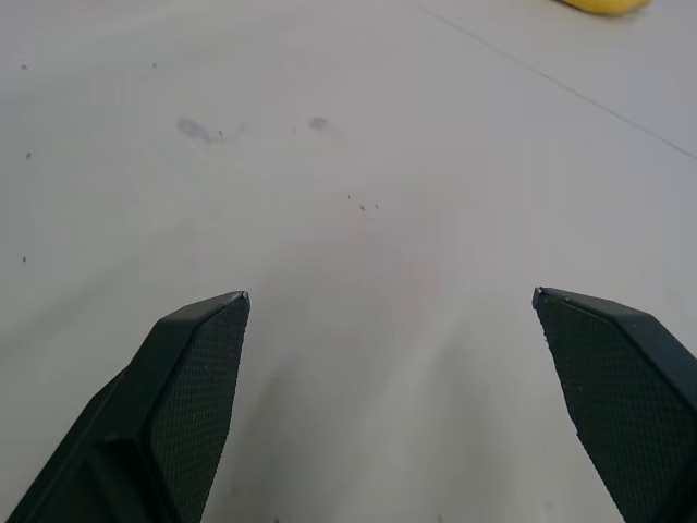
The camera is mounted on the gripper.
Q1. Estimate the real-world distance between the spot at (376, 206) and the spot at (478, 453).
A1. 10.0 cm.

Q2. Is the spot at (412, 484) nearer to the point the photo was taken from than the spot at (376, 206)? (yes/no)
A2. Yes.

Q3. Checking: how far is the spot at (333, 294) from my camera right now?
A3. 14.7 cm.

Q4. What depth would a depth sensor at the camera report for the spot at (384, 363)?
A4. 13.6 cm.

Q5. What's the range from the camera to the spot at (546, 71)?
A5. 27.6 cm.

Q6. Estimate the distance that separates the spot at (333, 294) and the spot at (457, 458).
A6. 6.3 cm.

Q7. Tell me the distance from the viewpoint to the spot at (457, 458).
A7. 12.1 cm.

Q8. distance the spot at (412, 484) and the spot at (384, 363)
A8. 3.5 cm.

